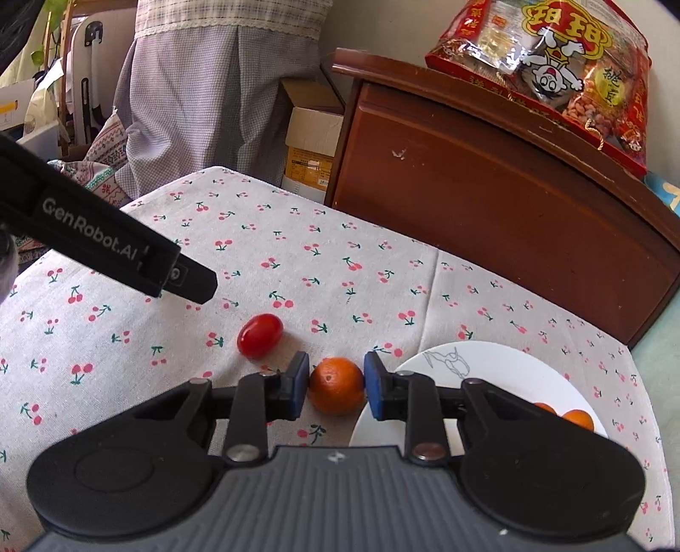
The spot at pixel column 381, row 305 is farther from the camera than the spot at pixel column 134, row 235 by 147 mm.
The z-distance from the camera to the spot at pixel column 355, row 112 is 304 mm.
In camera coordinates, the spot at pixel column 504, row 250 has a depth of 298 mm.
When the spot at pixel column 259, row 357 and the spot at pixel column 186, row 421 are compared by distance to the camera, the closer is the spot at pixel column 186, row 421.
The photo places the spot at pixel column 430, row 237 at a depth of 331 mm.
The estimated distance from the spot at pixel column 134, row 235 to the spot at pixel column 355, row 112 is 292 mm.
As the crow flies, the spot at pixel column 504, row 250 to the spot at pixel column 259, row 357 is 265 mm.
